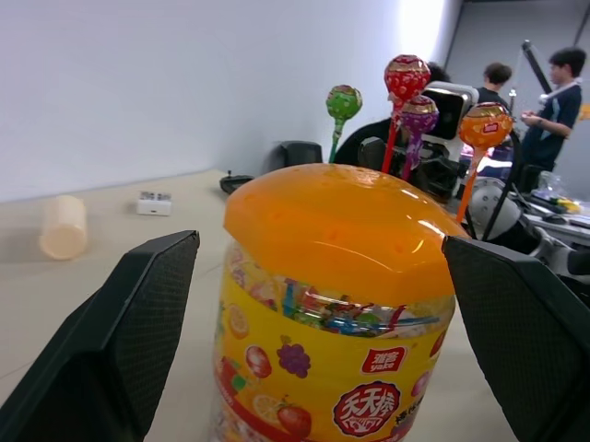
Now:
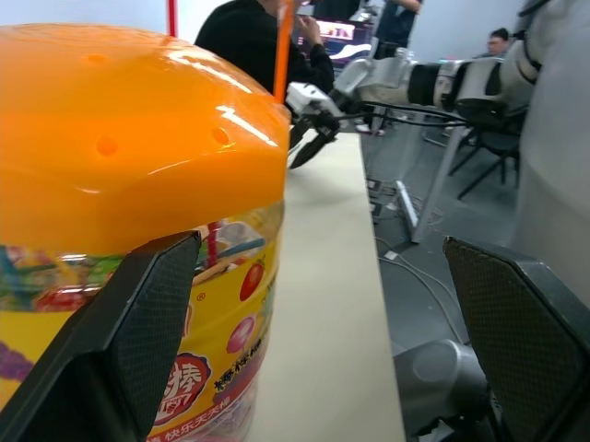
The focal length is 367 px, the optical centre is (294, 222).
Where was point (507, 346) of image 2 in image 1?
on the gripper
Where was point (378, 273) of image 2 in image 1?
hidden
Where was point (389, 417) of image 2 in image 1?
out of view
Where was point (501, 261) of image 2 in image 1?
on the gripper
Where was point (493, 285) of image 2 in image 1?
on the gripper
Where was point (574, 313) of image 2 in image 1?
on the gripper
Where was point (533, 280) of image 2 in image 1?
on the gripper
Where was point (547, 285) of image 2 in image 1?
on the gripper
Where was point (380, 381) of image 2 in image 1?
out of view
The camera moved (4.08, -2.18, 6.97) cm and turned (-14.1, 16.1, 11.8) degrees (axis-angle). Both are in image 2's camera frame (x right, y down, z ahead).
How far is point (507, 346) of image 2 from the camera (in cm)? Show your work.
In image 1: it moves with the camera, so can't triangulate
Estimated depth ≈ 7.3 cm
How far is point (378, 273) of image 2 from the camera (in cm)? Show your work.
In image 1: hidden, so can't triangulate
Estimated depth ≈ 39.5 cm
